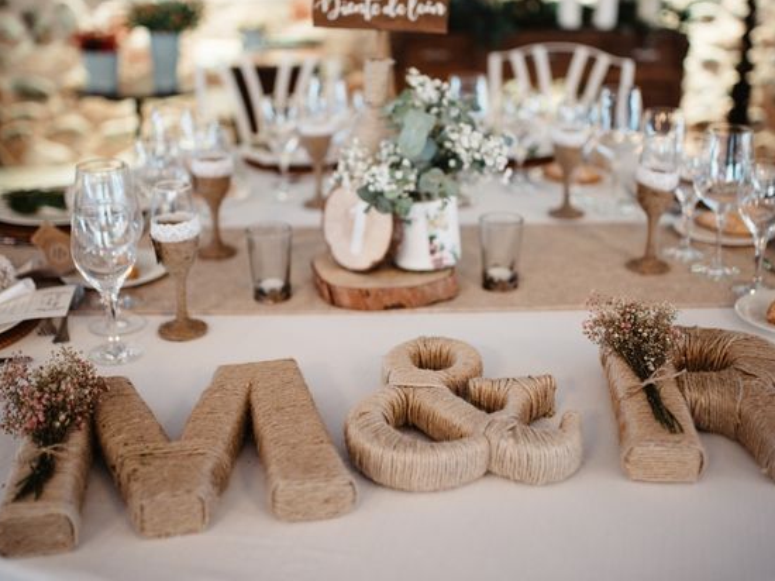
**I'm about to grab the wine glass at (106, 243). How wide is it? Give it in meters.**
0.075 meters.

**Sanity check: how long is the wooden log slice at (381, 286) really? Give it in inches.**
6.6 inches.

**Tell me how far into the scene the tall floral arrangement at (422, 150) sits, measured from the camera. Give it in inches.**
63.4 inches.

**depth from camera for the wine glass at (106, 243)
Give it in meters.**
1.493 meters.

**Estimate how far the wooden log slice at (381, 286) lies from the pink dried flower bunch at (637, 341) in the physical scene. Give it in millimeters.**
364 millimeters.

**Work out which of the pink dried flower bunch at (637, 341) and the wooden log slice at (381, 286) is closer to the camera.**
The pink dried flower bunch.

